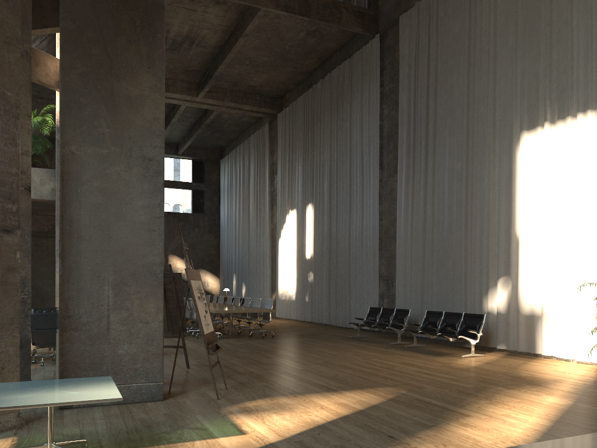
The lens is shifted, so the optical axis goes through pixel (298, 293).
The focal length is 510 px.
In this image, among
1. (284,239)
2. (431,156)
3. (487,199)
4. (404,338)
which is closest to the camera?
(487,199)

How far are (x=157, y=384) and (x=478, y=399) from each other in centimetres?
380

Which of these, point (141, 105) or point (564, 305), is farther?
point (564, 305)

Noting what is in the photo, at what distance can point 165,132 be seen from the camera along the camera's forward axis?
2488 cm

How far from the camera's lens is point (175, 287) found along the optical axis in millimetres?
7954

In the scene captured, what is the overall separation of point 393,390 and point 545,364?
392 centimetres

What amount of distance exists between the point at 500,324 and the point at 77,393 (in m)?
9.04

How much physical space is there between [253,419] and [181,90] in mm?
17954

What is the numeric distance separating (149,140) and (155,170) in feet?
1.08

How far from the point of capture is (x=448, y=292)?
476 inches

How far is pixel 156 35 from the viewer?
583 centimetres

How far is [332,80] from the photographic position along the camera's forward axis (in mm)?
17316

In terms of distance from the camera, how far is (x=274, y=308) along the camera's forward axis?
22435 millimetres

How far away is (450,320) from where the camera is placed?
10.9 metres

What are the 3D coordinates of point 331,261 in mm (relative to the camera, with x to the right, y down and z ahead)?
(1122, -1079, 17447)

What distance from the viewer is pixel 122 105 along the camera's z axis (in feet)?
18.6

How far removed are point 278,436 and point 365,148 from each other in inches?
489

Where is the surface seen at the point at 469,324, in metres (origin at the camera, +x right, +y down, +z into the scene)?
(3.46, 0.62, 10.39)

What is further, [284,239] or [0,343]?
[284,239]

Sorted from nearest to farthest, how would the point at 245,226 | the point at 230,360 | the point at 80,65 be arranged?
1. the point at 80,65
2. the point at 230,360
3. the point at 245,226

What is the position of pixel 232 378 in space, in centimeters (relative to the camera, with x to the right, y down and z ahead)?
(-94, 123, 738)

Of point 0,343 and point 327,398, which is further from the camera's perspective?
point 327,398

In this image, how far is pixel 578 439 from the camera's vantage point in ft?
11.0
